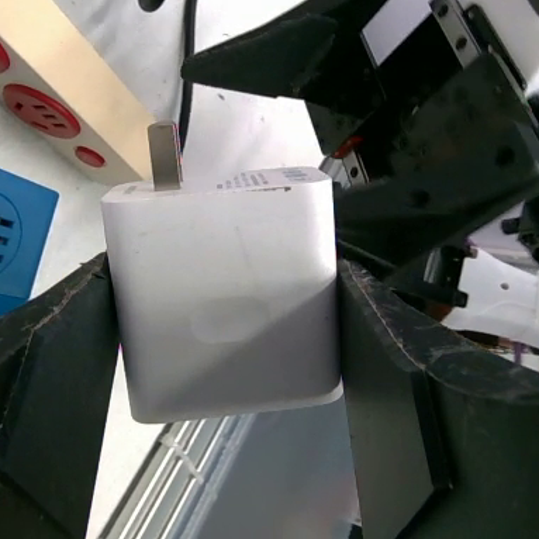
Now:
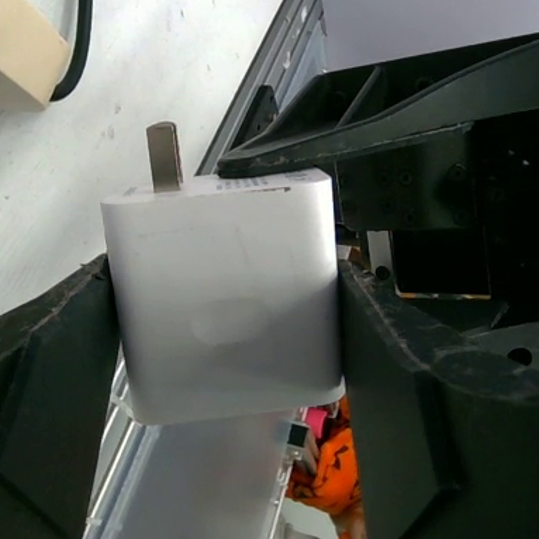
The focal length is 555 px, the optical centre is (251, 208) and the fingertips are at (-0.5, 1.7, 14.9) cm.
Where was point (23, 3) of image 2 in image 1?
[140, 108]
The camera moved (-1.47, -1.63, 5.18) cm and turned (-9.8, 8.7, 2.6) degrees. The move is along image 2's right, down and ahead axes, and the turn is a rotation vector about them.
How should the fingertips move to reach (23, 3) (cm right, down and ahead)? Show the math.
In image 1: (140, 108)
Lens distortion: small, but there's too little parallax to triangulate reliably
Depth: about 19.7 cm
Right of the camera = (x - centre x) * depth / focal length = (23 - 251) * 19.7 / 555 = -8.1 cm
Down from the camera = (y - centre y) * depth / focal length = (3 - 208) * 19.7 / 555 = -7.3 cm
From the fingertips = (right, down, depth) - fingertips = (-8.1, -7.3, 19.7) - (-0.5, 1.7, 14.9) = (-7.6, -9.0, 4.8) cm
Between the fingers? no
